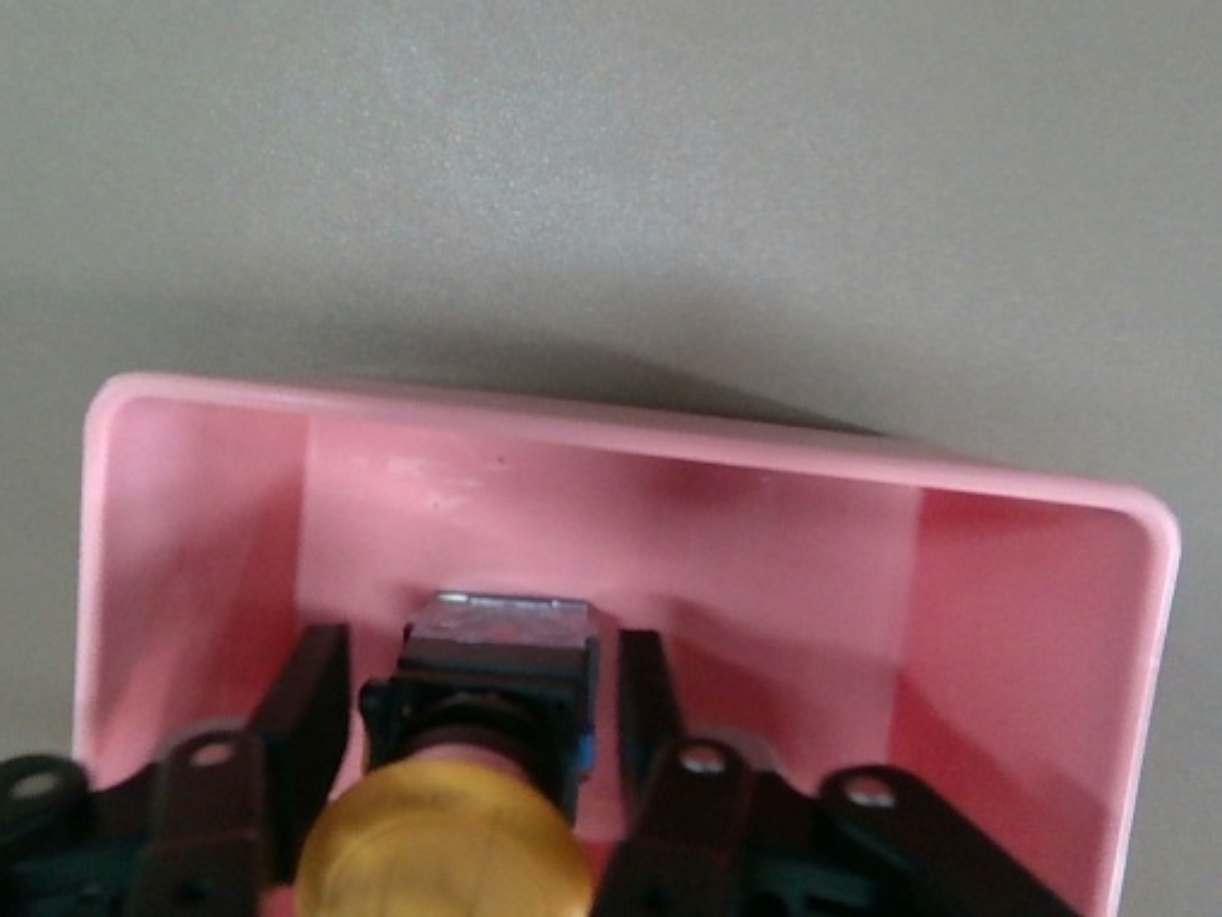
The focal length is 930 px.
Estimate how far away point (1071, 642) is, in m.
0.136
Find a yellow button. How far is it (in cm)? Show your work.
Pixel: (428, 838)
Edges: (310, 837), (572, 837)
Span in the image = 572 − 310 = 262 px
True span ≈ 3.4 cm
Distance from the camera = focal length × true span ÷ span in the image = 930 × 3.4 ÷ 262 = 12.1 cm
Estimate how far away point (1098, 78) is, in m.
0.180
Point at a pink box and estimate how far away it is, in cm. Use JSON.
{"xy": [865, 598], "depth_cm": 19.0}
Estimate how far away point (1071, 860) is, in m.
0.129
